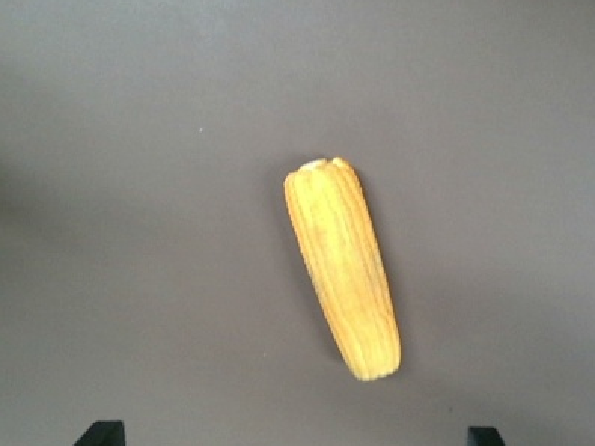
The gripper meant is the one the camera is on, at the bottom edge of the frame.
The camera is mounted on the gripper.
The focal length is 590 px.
The corn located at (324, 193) is at a depth of 38 centimeters.
In end-effector coordinates, the vertical delta from the gripper's pointing axis to the corn is 6 centimeters up.
